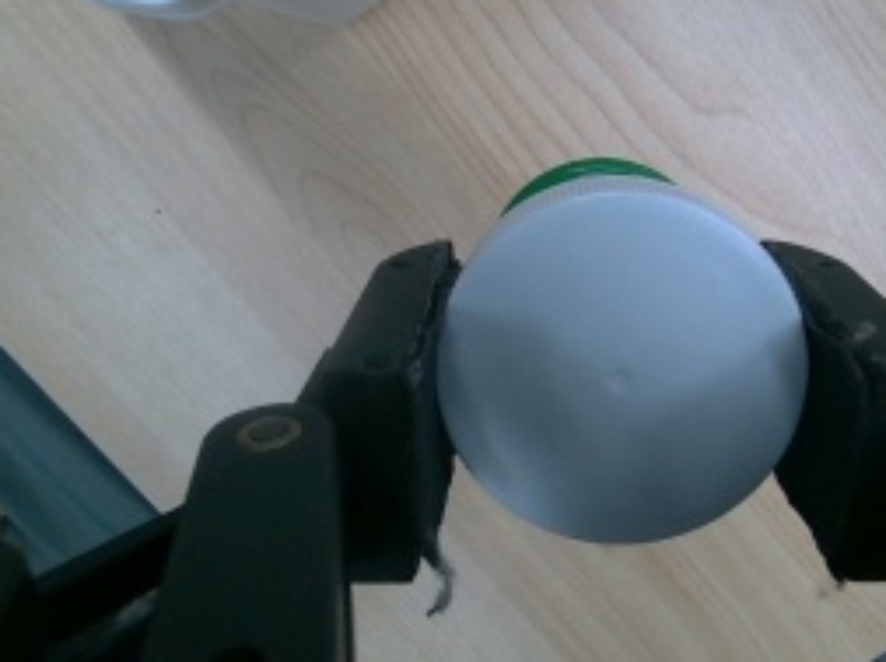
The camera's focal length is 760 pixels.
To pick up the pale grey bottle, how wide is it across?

About 3.9 centimeters.

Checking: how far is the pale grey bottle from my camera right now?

About 8.0 centimeters.

